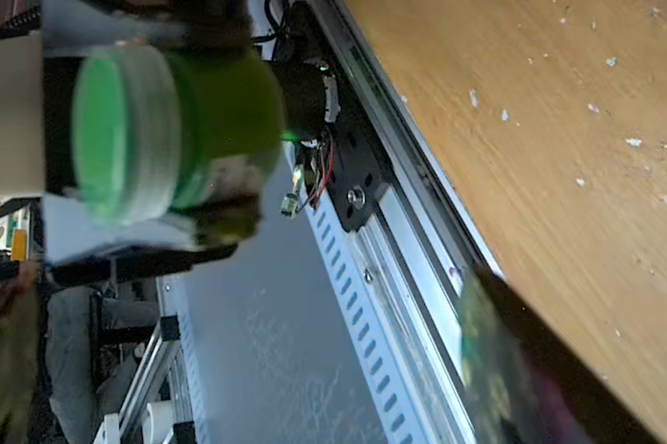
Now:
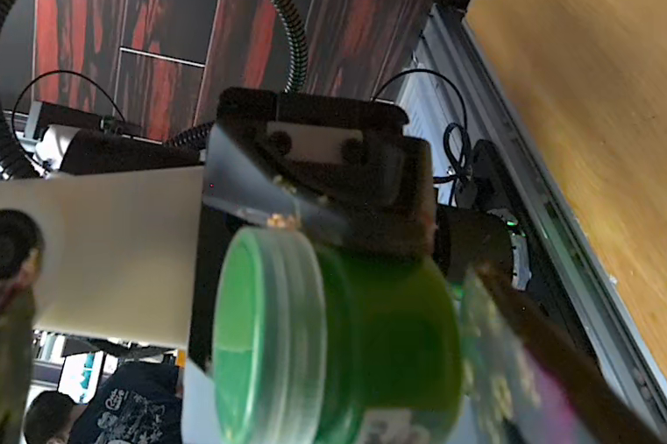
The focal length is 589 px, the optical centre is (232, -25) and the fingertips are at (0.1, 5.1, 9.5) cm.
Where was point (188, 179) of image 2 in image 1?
[24, 44]
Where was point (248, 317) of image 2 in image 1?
[108, 116]
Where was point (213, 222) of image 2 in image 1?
[57, 70]
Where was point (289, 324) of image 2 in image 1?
[146, 108]
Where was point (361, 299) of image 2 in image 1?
[201, 81]
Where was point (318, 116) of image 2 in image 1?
out of view
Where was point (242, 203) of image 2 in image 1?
[85, 44]
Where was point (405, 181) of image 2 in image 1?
[228, 3]
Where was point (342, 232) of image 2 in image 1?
[182, 36]
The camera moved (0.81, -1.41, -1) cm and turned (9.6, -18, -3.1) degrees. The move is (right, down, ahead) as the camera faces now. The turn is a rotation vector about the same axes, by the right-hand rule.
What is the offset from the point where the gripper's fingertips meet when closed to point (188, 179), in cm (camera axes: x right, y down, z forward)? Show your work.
In image 1: (24, 44)
Lens distortion: small, but non-square pixels can throw off triangulation
Depth ≈ 19.4 cm
Right of the camera ≈ -1.5 cm
Down from the camera ≈ 6.3 cm
Offset = (right, down, depth) - fingertips = (-1.5, 6.3, 19.4) - (0.1, 5.1, 9.5) = (-1.6, 1.2, 9.9) cm
Would closing now pinch that exact spot? no
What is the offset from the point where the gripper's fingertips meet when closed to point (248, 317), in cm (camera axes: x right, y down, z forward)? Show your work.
In image 1: (108, 116)
Lens distortion: small, but non-square pixels can throw off triangulation
Depth ≈ 9.9 cm
Right of the camera ≈ 0.3 cm
Down from the camera ≈ 5.4 cm
Offset = (right, down, depth) - fingertips = (0.3, 5.4, 9.9) - (0.1, 5.1, 9.5) = (0.2, 0.3, 0.4) cm
Would closing now pinch that exact spot? yes
